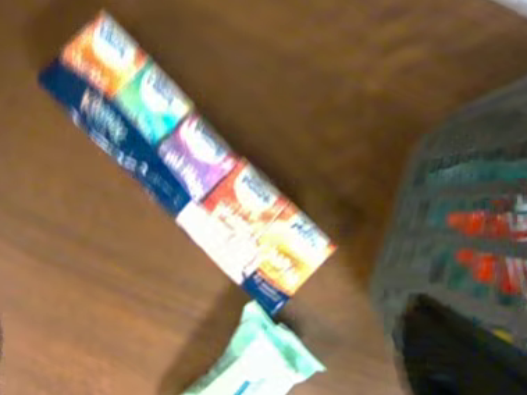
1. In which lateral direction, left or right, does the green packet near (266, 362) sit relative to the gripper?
It's right for the green packet near (266, 362).
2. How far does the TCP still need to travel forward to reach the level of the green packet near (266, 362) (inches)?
Roughly 7 in.
